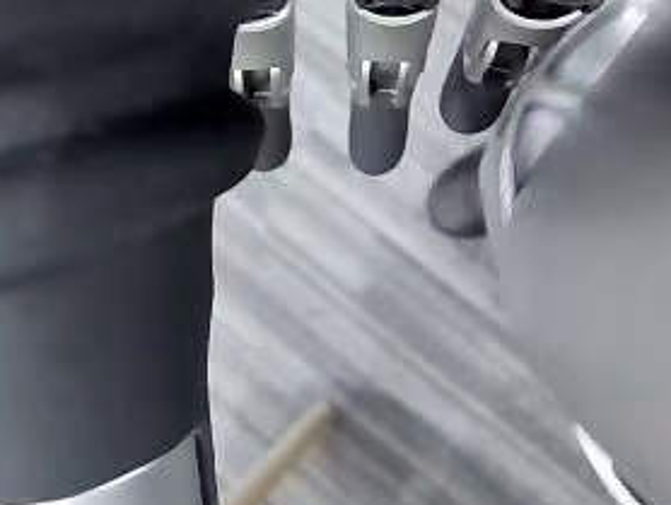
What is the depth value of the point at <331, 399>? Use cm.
Looks like 75.1 centimeters.
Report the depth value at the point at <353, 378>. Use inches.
Approximately 29.0 inches.
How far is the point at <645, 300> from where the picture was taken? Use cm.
That's 11.4 centimeters.
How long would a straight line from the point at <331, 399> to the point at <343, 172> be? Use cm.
Approximately 23.4 centimeters.
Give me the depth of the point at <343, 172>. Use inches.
Estimated at 27.1 inches.
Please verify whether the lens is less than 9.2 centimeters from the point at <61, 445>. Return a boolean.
True
